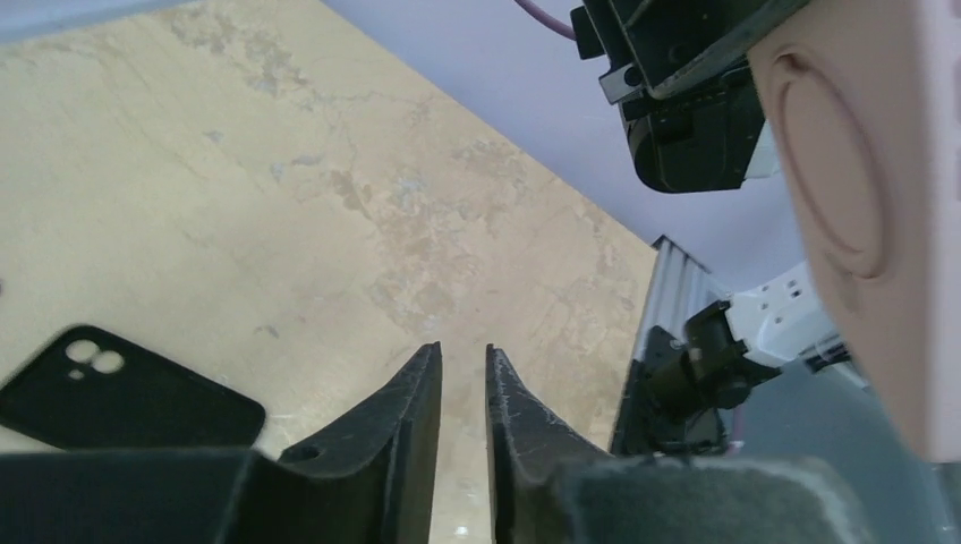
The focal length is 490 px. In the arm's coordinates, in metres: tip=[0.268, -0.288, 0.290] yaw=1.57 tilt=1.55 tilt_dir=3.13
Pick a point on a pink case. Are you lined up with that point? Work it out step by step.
Pink case: pixel (856, 67)
Where the gripper would land if lowered vertically: (316, 542)
Offset right in the image ≈ 0.025 m
Offset up in the image ≈ 0.000 m
Image right, in the arm's axes = (cos(yaw), sin(yaw)) = (cos(1.57), sin(1.57)) = (0.001, 1.000)
Image up, in the arm's axes = (-sin(yaw), cos(yaw)) = (-1.000, 0.001)
Move = offset right · image right + offset up · image up = 0.025 · (0.001, 1.000) + 0.000 · (-1.000, 0.001) = (0.000, 0.025) m
Target = tip + move = (0.268, -0.288) + (0.000, 0.025) = (0.268, -0.263) m
Length of the move = √(0.000² + 0.025²) = 0.025 m
Lined up (within 0.02 m)? 0.025 ≥ 0.02, so no
